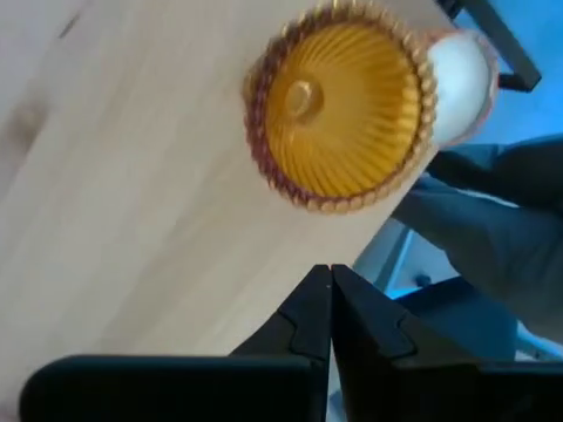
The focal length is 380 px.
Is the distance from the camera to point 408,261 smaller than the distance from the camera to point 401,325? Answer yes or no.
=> No
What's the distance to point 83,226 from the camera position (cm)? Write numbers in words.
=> Twenty centimetres
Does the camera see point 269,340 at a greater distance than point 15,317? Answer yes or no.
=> No
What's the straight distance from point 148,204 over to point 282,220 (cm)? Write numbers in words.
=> Eight centimetres
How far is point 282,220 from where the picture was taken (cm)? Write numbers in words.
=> Twenty-four centimetres
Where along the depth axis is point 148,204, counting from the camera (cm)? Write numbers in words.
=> Twenty-one centimetres
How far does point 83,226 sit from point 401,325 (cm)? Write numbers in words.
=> Eighteen centimetres
